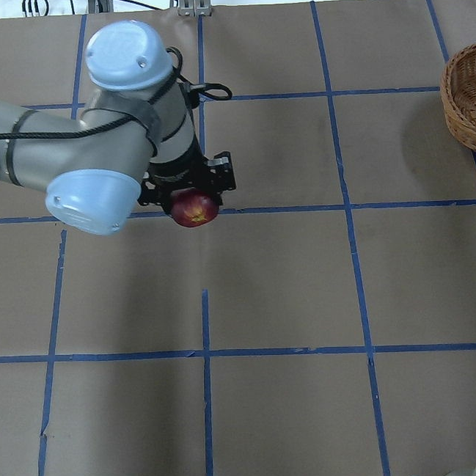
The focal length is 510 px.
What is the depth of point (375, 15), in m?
1.042
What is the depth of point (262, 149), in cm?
93.2
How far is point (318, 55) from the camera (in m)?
1.008
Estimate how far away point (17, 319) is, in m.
0.827
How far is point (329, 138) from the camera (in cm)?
93.3
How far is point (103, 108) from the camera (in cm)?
47.1
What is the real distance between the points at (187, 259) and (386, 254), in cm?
32.6
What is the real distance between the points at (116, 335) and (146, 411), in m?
0.123
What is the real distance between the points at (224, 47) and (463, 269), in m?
0.606
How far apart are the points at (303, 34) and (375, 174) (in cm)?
33.8
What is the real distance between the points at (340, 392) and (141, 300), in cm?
33.2
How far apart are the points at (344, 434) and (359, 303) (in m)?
0.196
